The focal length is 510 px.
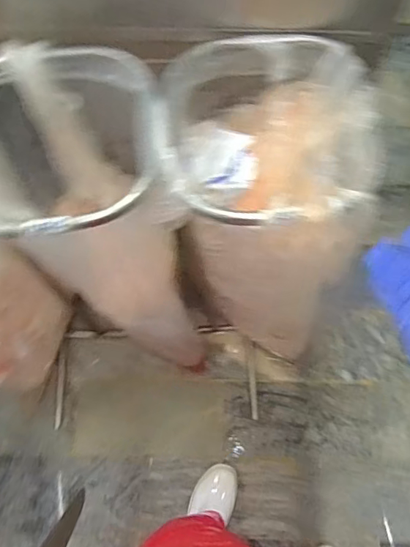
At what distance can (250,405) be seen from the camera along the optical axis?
138.1 centimetres

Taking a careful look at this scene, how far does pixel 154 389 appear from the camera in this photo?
142.4 centimetres

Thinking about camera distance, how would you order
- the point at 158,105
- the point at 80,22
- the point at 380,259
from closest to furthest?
1. the point at 158,105
2. the point at 80,22
3. the point at 380,259

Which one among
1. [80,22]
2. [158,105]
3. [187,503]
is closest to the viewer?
[158,105]

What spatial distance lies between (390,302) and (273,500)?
726 millimetres

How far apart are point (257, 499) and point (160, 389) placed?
385 millimetres

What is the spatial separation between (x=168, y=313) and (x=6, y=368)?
0.440m

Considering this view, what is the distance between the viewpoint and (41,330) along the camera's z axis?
45.26 inches

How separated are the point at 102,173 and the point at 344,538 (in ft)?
3.506

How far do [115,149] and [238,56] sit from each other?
1.009 feet

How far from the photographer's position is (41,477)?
135.8 centimetres

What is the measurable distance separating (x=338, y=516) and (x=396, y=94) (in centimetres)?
127.2

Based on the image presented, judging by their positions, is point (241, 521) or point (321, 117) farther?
point (241, 521)

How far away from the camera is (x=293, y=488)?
133.0cm

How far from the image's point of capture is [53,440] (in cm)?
136.6

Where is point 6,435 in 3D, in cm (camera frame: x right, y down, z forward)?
(-52.0, 42.3, 133.5)

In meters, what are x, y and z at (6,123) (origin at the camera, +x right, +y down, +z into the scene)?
(-0.324, -0.246, 0.847)

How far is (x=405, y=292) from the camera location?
163.1 centimetres

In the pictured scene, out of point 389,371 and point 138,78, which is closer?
point 138,78

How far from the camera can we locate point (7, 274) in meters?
0.943

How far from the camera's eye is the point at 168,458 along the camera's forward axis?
1370mm

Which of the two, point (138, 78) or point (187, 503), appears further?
point (187, 503)

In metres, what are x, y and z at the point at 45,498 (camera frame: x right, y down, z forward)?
(-0.425, 0.598, 1.353)
